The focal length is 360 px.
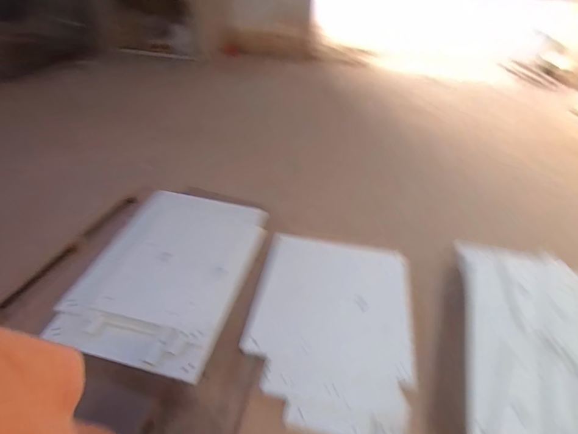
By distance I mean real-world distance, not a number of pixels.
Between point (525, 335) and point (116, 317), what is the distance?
1624mm

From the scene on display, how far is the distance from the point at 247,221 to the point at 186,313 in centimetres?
61.1

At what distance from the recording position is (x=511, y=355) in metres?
1.32

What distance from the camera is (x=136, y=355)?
53.84 inches

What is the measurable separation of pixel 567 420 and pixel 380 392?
0.58 metres

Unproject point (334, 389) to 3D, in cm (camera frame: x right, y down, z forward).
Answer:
(16.4, 62.3, 128.6)

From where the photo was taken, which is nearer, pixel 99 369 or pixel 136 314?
pixel 99 369

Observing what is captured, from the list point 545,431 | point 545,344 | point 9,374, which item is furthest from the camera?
point 545,344

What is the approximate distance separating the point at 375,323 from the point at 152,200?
1.59 m

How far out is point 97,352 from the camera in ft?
4.53

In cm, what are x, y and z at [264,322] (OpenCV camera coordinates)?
(-10.4, 44.5, 149.4)

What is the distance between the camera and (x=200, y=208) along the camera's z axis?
208.2cm

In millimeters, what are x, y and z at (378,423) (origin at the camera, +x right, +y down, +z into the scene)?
(307, 711, 1221)

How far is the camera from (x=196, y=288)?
160.8cm

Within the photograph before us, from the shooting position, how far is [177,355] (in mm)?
1368

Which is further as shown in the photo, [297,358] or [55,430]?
[297,358]

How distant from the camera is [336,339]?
1338 millimetres

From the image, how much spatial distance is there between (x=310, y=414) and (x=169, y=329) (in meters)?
0.62

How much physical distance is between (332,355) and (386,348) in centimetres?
19.7

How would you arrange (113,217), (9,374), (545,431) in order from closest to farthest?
1. (9,374)
2. (545,431)
3. (113,217)

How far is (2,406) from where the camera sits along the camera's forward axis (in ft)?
0.94

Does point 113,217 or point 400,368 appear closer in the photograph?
point 400,368

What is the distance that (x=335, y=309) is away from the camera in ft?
4.59
